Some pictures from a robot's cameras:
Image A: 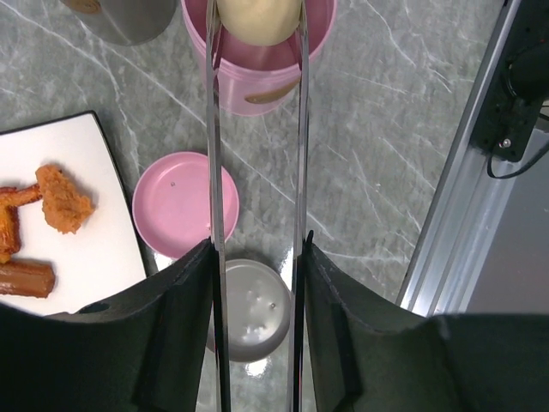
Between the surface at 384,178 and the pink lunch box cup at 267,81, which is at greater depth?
the surface at 384,178
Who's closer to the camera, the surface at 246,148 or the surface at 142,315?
the surface at 142,315
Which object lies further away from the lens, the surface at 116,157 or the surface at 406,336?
the surface at 116,157
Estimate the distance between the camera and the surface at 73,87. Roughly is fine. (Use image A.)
about 35 cm
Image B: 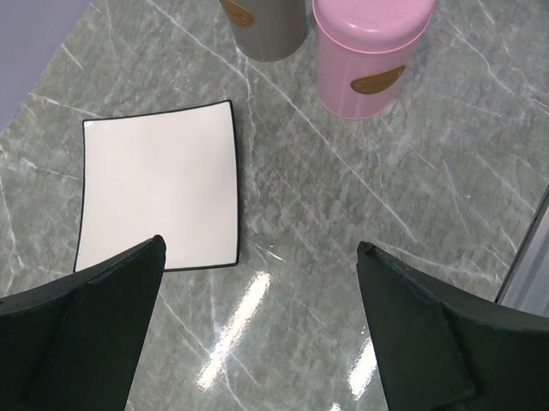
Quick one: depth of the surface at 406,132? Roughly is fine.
about 43 cm
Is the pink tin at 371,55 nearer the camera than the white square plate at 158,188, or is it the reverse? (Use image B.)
the pink tin
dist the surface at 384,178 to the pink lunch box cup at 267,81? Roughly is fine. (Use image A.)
about 22 cm
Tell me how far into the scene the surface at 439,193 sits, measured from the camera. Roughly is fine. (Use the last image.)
about 41 cm
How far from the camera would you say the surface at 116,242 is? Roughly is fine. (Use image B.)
about 43 cm
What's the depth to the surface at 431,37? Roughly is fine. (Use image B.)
about 45 cm
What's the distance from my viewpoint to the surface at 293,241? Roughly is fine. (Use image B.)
about 42 cm
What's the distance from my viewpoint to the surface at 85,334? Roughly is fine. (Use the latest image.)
about 9 cm
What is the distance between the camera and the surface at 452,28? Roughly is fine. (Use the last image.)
about 45 cm
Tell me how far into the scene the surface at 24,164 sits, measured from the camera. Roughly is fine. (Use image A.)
about 34 cm
